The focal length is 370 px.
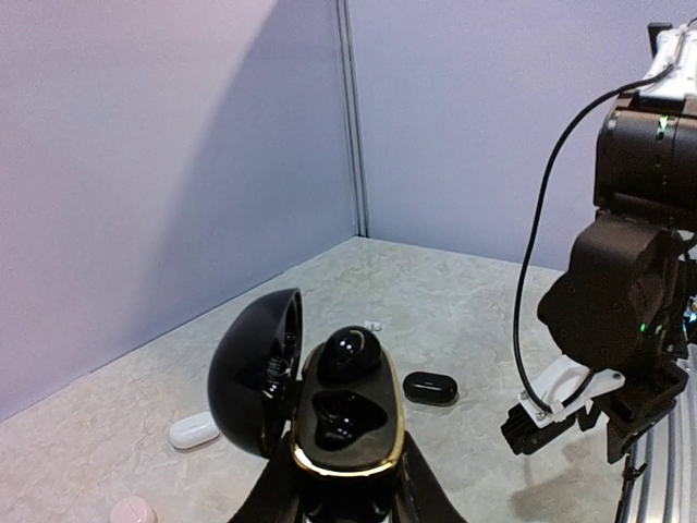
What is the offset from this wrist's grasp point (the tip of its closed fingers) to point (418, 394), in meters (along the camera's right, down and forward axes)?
(0.086, 0.110, 0.319)

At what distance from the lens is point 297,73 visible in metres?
0.79

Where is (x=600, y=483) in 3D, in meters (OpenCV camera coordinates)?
(0.250, 0.221, 0.256)

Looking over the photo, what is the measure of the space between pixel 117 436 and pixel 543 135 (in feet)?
2.96

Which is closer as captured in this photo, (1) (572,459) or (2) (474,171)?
(1) (572,459)

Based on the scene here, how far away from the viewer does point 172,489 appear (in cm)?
30.9

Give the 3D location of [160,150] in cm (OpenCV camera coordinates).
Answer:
(-32.1, -18.4, 57.5)

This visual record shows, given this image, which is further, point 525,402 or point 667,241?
point 525,402

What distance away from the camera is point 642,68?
0.49 metres

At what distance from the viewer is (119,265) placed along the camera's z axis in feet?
1.80

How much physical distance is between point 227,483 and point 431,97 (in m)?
0.84

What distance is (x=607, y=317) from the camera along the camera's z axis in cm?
15.0

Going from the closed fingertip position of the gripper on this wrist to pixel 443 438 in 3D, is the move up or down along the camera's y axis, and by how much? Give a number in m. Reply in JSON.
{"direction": "down", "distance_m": 0.143}

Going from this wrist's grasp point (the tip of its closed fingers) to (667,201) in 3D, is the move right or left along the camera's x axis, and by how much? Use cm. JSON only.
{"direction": "right", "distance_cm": 18.3}

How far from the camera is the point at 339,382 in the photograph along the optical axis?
8.2 cm

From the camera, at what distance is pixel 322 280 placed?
76.3cm

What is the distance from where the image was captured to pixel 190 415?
417 mm

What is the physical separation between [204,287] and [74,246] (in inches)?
10.69

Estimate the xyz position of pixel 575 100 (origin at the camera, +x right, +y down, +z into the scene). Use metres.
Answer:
(0.461, -0.312, 0.600)

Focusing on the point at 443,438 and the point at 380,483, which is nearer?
the point at 380,483

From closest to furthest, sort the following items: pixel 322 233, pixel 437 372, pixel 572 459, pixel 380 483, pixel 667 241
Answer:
pixel 380 483 < pixel 667 241 < pixel 572 459 < pixel 437 372 < pixel 322 233

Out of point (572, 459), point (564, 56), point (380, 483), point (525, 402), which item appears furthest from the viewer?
point (564, 56)

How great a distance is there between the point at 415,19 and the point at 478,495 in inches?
35.89

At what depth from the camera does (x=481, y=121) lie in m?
0.75

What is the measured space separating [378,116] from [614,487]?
906mm

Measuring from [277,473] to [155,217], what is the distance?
2.038 feet

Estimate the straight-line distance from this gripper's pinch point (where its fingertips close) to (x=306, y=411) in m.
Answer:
0.03
